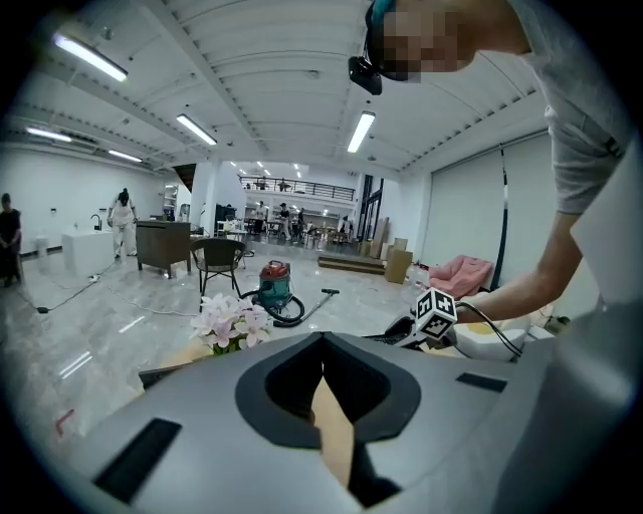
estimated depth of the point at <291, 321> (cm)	126.8
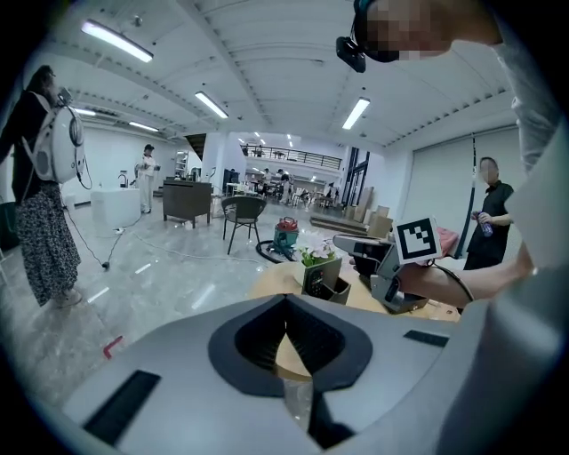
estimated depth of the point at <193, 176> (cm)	218.2
